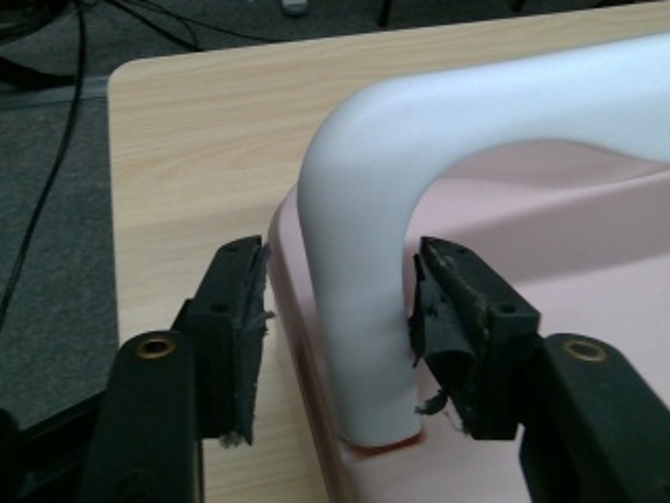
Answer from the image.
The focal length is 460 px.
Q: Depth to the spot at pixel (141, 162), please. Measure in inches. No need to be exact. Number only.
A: 12
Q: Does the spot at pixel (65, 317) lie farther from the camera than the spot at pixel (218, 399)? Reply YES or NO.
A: YES
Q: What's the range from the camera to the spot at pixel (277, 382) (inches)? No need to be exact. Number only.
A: 10
